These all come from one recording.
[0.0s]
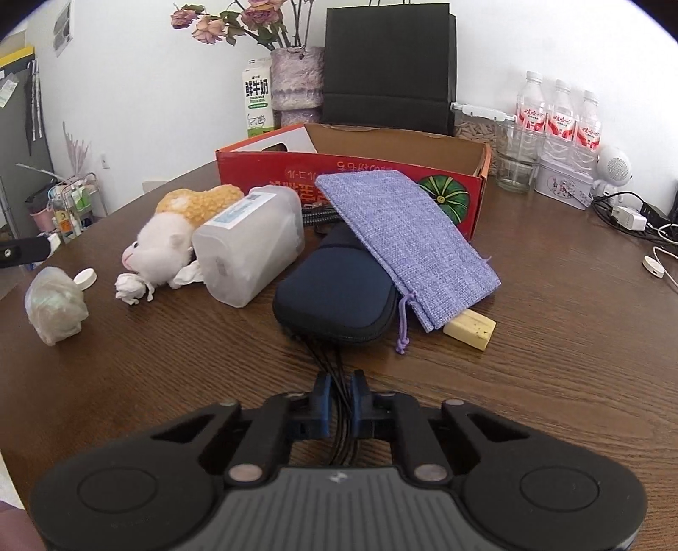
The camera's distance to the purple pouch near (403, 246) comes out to 21.2 centimeters.
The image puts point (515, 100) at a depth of 46.2 centimeters.
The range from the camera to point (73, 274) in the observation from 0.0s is 28.3 centimeters.
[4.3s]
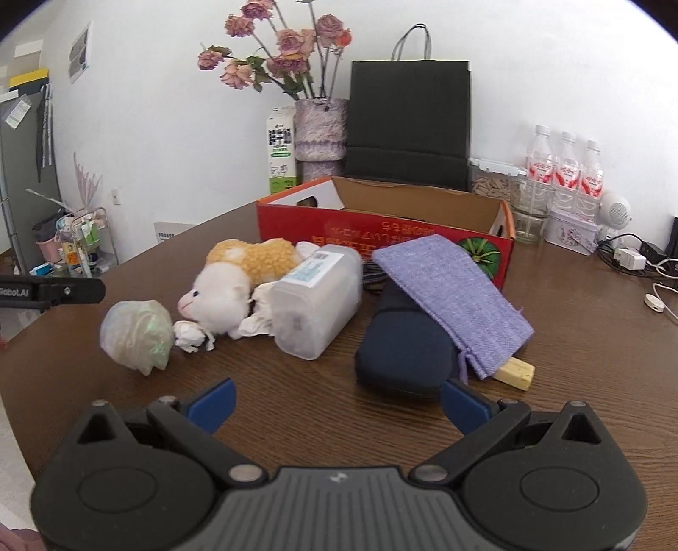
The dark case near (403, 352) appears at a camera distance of 20.6 centimeters.
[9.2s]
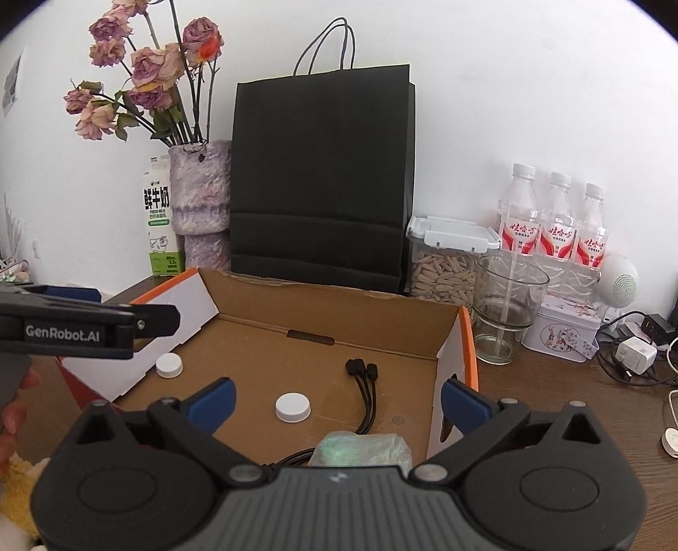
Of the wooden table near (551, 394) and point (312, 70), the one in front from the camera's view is the wooden table near (551, 394).
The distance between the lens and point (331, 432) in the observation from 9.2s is 23.3 centimeters.
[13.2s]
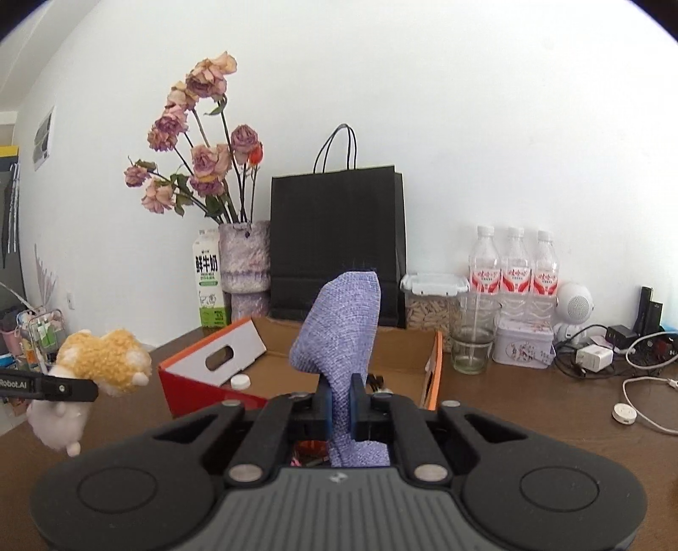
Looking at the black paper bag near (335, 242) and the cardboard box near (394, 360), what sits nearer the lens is the cardboard box.
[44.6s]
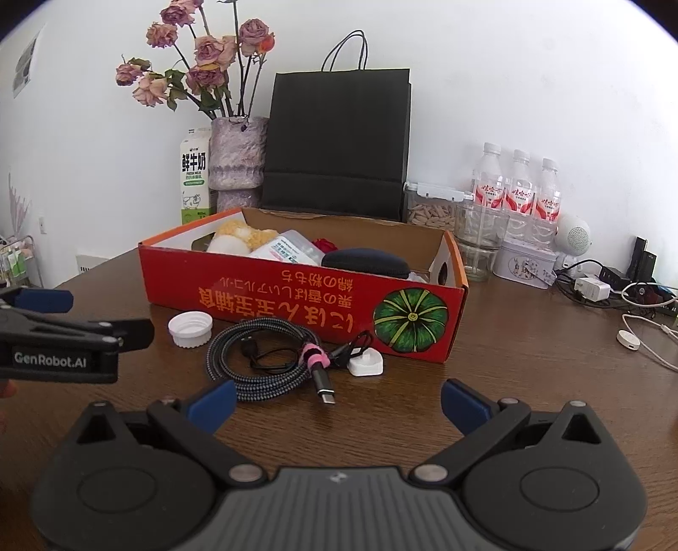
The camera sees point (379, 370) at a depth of 24.1 centimeters.
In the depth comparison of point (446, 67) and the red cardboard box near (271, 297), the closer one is the red cardboard box near (271, 297).
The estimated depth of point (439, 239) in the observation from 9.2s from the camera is 35.1 centimeters.
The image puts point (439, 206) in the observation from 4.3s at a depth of 51.5 centimeters.
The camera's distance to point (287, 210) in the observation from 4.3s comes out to 38.4 centimeters.
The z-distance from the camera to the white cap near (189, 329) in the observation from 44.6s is 24.9 centimeters.
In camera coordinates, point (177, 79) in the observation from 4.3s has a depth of 80.3 centimeters.
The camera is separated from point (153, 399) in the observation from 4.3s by 20.6 centimeters.
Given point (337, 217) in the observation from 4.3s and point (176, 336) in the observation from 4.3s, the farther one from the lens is point (337, 217) in the observation from 4.3s.
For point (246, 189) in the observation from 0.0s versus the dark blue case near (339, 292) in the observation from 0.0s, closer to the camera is the dark blue case near (339, 292) in the observation from 0.0s.
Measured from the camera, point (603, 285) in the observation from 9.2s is 35.3 centimeters away.
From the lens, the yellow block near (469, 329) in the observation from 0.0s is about 18.9 centimeters away.
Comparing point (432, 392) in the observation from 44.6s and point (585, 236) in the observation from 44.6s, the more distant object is point (585, 236) in the observation from 44.6s.
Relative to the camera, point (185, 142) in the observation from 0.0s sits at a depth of 89.5 centimeters.
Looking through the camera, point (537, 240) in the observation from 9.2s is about 37.4 centimeters away.
